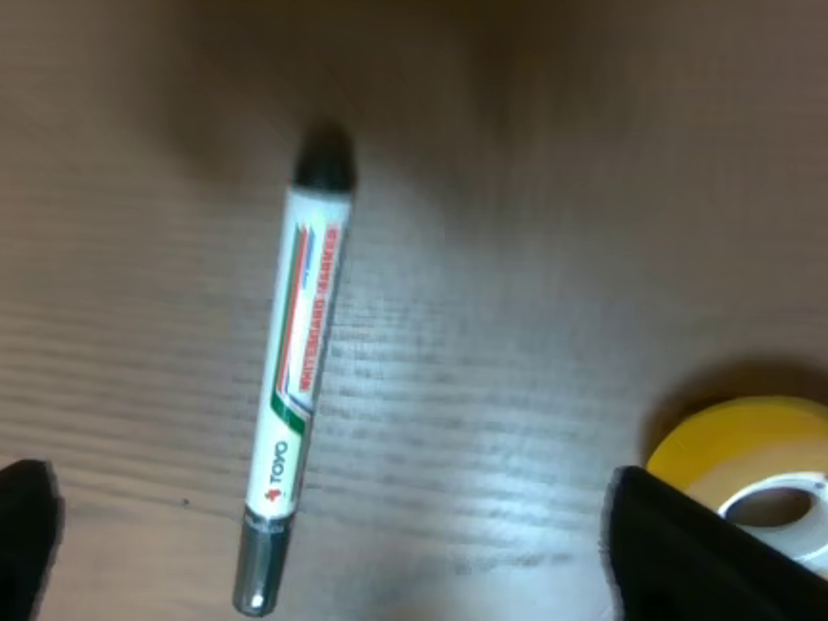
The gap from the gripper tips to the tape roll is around 11.4cm.
